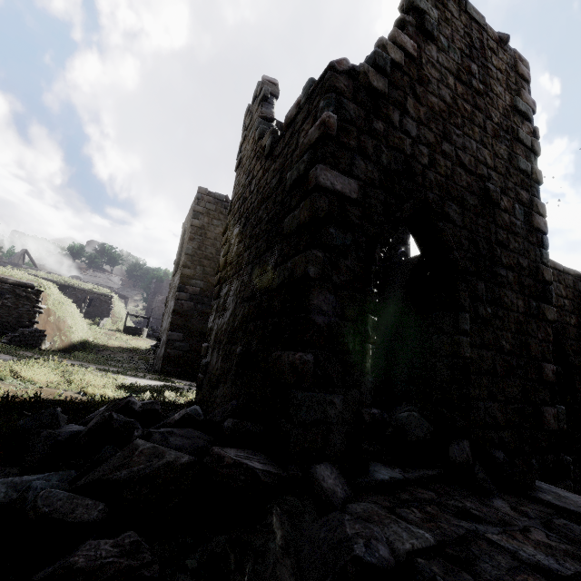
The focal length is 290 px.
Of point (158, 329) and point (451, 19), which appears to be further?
point (158, 329)

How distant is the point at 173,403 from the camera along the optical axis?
7309mm

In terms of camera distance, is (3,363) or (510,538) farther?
(3,363)

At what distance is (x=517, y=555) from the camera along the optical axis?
2387 mm

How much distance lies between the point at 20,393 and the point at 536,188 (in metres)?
11.6

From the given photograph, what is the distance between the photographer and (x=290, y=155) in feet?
17.0

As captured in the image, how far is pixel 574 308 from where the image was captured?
30.2 feet

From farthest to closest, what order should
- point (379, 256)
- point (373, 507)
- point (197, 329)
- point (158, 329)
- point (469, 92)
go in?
point (158, 329), point (197, 329), point (469, 92), point (379, 256), point (373, 507)

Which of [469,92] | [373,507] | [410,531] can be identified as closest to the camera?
[410,531]

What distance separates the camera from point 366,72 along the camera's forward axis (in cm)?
459

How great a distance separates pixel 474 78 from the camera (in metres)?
6.30

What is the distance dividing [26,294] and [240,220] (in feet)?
44.1

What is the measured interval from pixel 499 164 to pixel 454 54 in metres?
2.49

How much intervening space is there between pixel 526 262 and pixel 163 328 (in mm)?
16836

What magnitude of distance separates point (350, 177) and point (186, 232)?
50.0 feet

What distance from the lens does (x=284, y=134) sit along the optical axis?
5781 mm

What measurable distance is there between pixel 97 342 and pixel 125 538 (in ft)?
71.9

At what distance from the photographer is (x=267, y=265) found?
5.08 m

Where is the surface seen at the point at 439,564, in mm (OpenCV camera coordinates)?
(1105, 2026, 2150)

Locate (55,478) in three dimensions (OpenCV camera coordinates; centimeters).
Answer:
(-223, 179, 276)

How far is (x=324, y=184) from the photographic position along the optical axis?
12.8ft

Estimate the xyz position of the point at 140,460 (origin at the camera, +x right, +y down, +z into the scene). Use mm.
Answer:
(-1222, 1385, 2363)

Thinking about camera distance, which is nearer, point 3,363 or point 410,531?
point 410,531
